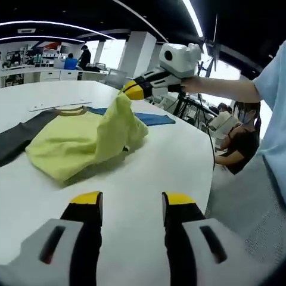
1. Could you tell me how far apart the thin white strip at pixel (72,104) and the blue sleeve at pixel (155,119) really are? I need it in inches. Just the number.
15.0
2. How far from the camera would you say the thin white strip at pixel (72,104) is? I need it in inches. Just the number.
17.9
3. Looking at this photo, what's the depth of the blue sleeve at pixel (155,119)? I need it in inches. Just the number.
23.3
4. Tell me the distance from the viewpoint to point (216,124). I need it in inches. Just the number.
59.6
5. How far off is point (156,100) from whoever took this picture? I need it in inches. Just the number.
121.7
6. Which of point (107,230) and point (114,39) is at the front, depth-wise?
point (107,230)
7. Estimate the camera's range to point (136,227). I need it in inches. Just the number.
6.3
